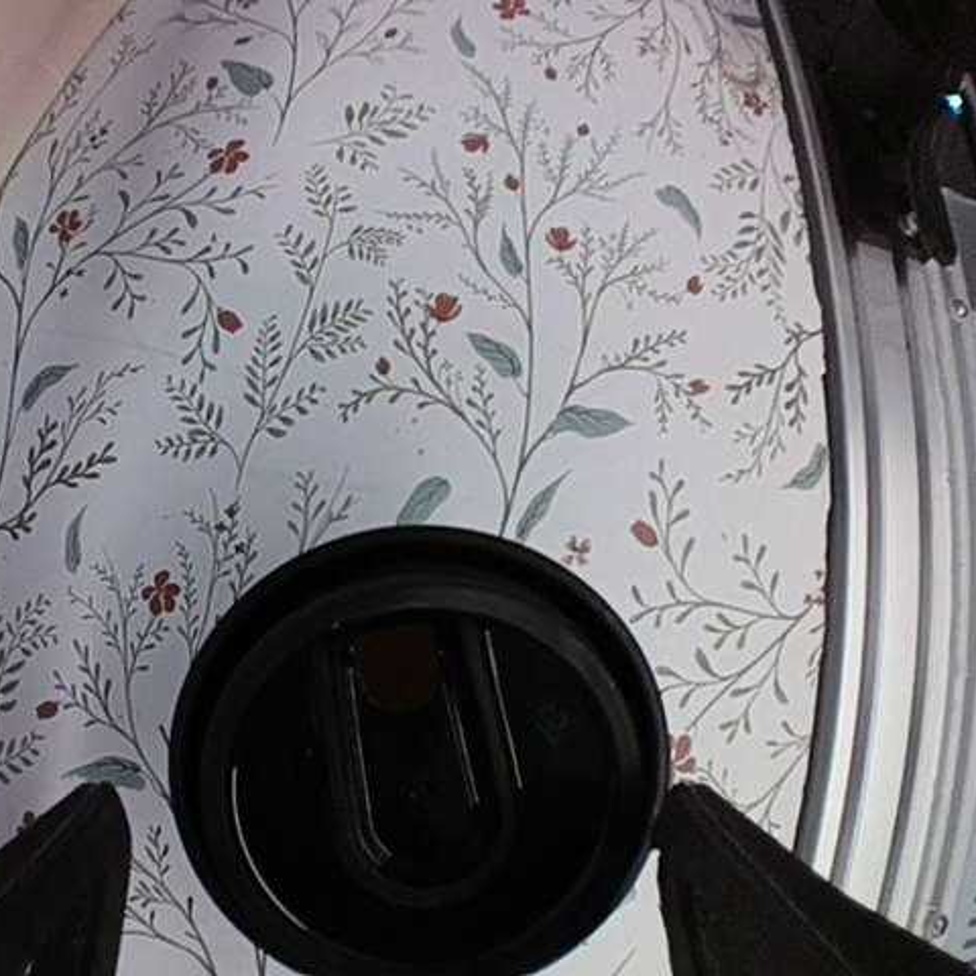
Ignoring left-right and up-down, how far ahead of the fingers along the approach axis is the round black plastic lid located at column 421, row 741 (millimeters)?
14 mm.
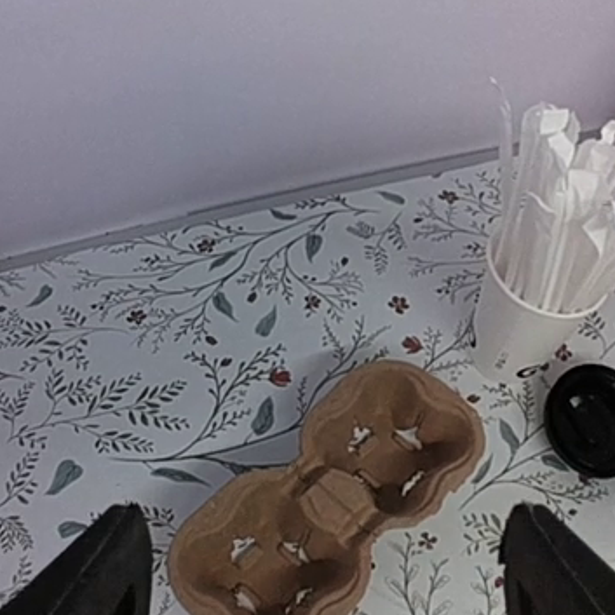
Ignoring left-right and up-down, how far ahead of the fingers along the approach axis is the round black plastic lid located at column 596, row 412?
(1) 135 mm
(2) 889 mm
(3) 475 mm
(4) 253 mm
(4)
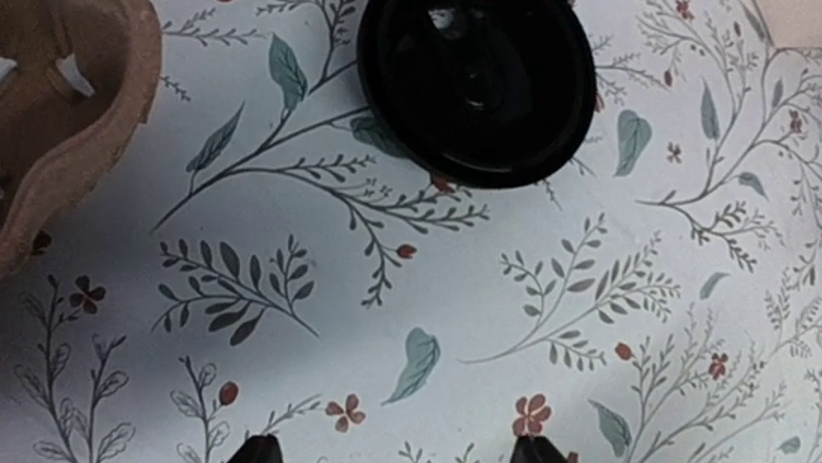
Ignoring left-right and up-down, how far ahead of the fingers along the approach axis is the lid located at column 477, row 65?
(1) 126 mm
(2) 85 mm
(1)
